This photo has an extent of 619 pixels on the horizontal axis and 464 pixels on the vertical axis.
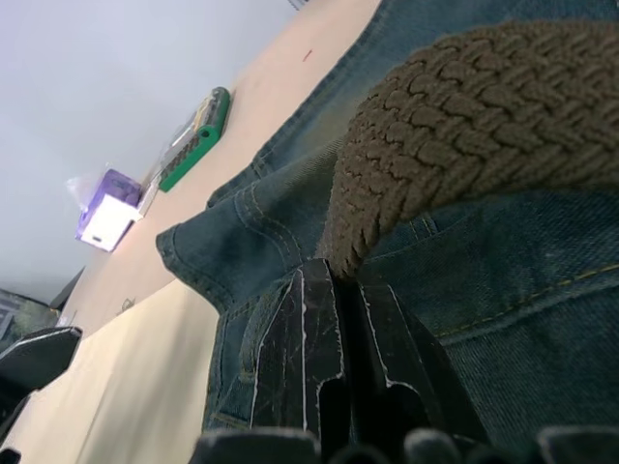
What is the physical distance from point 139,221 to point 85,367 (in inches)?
9.93

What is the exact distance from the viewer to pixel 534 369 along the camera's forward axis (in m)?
0.103

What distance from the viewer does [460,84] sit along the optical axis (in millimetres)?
65

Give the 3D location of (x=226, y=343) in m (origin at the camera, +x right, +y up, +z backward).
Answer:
(-0.050, -0.068, -0.227)

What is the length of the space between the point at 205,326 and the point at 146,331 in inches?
4.26

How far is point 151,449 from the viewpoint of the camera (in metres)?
0.239

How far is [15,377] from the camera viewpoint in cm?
20.5

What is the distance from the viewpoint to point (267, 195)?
0.219 meters

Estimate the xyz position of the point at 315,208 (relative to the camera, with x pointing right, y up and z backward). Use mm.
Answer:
(3, 13, -210)

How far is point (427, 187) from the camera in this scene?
0.210 feet

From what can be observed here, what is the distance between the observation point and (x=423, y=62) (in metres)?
0.071

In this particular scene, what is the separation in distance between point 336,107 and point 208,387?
0.708ft

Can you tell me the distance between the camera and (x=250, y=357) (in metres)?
0.192

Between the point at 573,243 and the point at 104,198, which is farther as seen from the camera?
the point at 104,198

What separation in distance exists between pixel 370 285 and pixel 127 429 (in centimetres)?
28.1

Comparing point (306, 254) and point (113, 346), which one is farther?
point (113, 346)

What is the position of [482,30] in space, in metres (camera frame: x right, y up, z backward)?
(0.031, 0.036, -0.067)

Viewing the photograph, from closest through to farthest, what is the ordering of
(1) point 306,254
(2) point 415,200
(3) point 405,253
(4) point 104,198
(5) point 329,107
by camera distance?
1. (2) point 415,200
2. (3) point 405,253
3. (1) point 306,254
4. (5) point 329,107
5. (4) point 104,198

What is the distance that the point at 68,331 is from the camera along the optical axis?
0.200 metres

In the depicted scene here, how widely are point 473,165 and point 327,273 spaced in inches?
1.39

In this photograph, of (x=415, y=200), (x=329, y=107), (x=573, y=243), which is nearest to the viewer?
(x=415, y=200)

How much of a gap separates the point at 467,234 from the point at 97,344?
0.437 metres

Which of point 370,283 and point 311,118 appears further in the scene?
point 311,118
